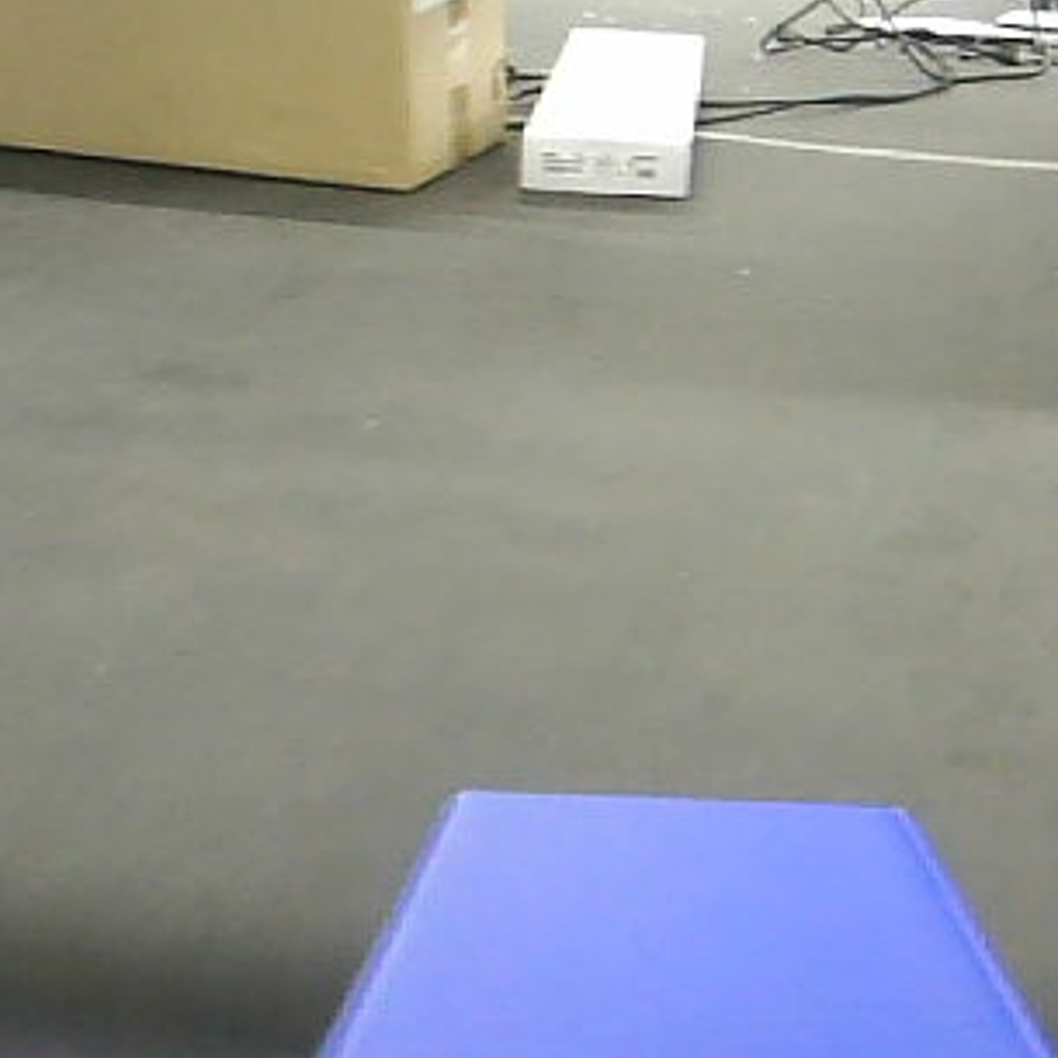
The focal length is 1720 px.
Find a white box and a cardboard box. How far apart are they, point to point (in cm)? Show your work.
White box: at (612, 119), depth ~ 146.9 cm
Cardboard box: at (313, 84), depth ~ 136.3 cm
Difference across the image ~ 23.0 cm
Depth difference = 146.9 - 136.3 = 10.6 cm
Straight-line distance = sqrt(difference across the image**2 + depth difference**2) = sqrt(23.0**2 + 10.6**2) = 25.3 cm
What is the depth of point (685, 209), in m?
1.399
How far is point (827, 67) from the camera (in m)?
2.053
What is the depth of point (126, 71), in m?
1.388
